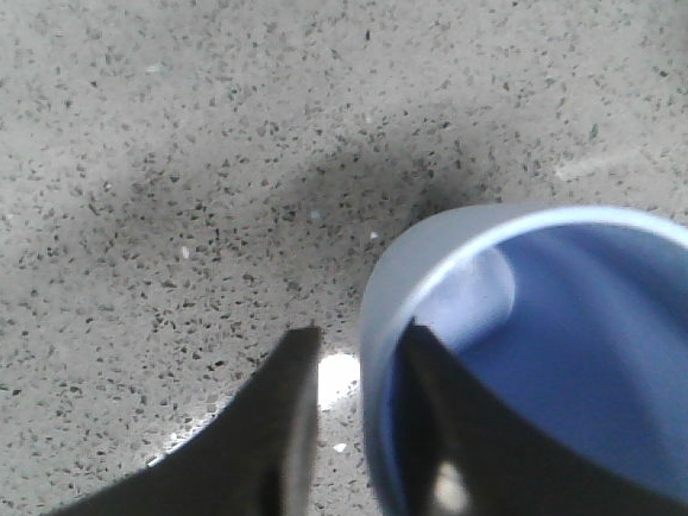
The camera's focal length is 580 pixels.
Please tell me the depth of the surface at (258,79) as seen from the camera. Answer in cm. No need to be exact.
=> around 20 cm
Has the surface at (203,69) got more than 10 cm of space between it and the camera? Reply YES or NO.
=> YES
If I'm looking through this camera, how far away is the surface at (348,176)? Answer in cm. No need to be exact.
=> around 20 cm
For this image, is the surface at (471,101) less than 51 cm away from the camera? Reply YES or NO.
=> YES
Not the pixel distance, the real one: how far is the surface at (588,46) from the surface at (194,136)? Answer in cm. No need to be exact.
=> around 15 cm
